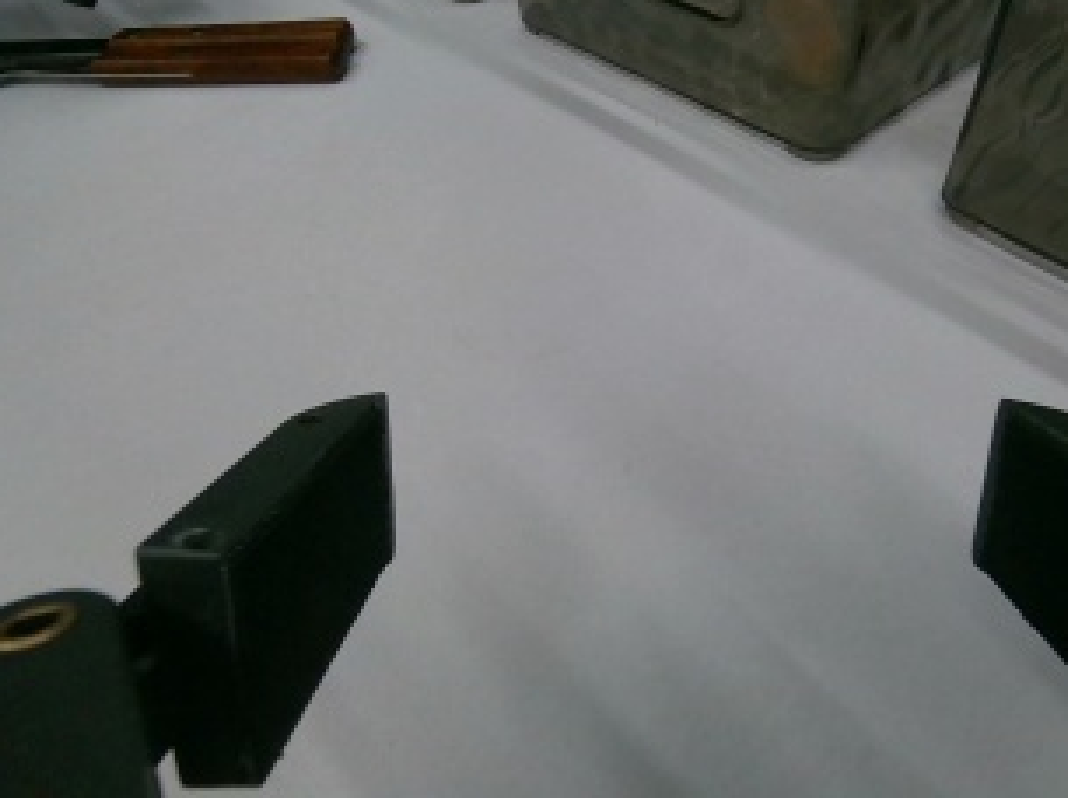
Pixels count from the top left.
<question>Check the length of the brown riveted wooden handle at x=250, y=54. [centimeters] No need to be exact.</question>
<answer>Roughly 10cm.</answer>
